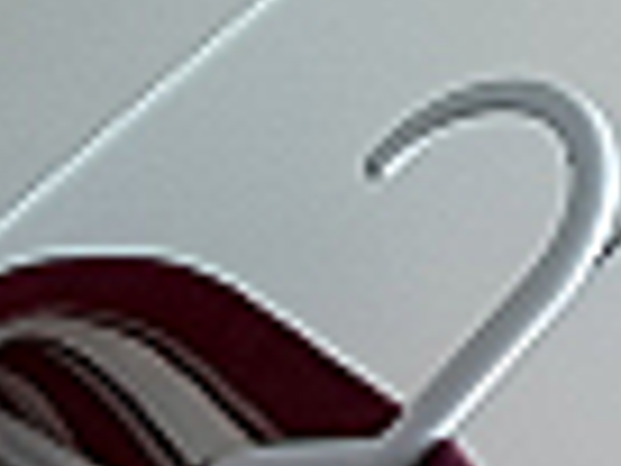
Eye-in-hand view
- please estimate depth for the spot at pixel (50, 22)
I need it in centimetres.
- ~38.7 cm
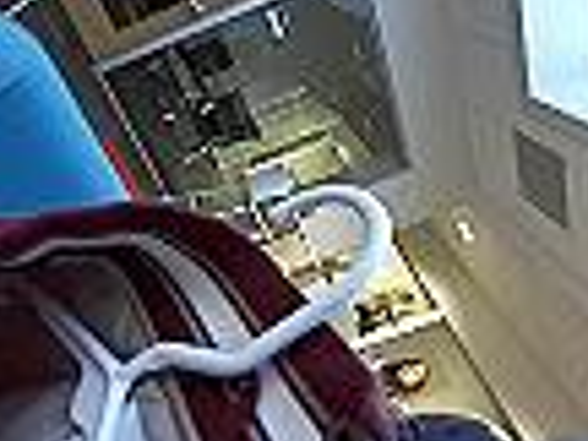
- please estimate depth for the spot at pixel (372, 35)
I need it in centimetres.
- ~346.4 cm
